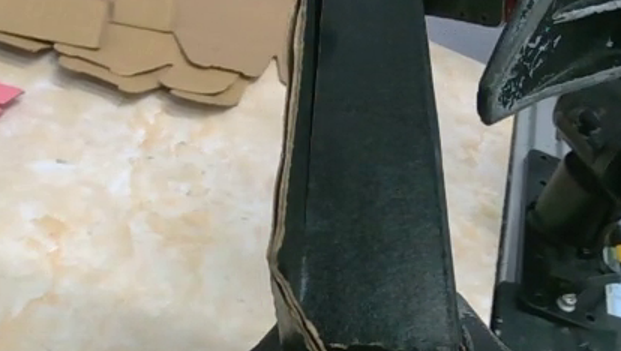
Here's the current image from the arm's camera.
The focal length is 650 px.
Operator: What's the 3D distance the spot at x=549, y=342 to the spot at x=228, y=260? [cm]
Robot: Straight line: 22.1 cm.
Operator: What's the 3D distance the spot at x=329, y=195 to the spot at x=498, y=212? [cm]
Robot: Straight line: 44.2 cm.
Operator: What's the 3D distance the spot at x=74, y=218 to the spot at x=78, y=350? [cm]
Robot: Straight line: 9.4 cm.
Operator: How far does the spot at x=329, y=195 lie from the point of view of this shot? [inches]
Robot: 4.2 in.
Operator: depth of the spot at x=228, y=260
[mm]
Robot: Roughly 413 mm.
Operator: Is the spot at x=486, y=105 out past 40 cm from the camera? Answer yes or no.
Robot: no
